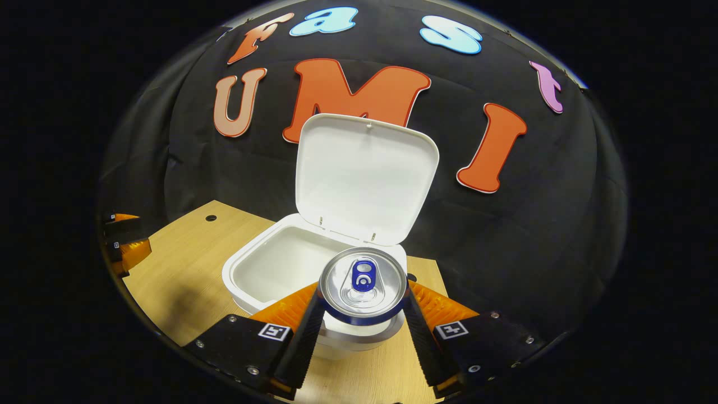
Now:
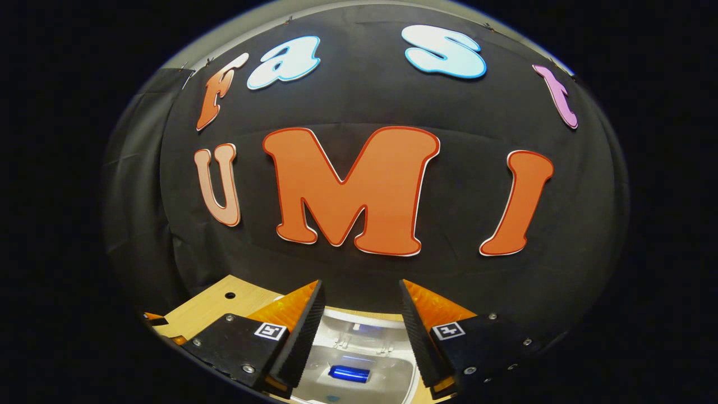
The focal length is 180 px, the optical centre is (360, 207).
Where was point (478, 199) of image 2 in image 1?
[456, 128]
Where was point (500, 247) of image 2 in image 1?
[475, 180]
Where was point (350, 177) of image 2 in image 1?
[360, 92]
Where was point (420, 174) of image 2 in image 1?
[413, 98]
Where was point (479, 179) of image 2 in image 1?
[459, 113]
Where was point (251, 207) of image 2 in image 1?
[264, 116]
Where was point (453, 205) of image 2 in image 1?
[436, 128]
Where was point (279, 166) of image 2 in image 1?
[304, 81]
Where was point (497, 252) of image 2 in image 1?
[471, 184]
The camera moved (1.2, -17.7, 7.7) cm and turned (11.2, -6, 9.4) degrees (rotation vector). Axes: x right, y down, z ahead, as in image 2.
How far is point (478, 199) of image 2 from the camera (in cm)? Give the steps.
Match in image 1: (456, 128)
Lens distortion: too large to triangulate
Estimated depth ~ 31.0 cm
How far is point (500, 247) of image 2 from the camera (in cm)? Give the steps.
Match in image 1: (475, 180)
Lens distortion: too large to triangulate
Estimated depth ~ 34.2 cm
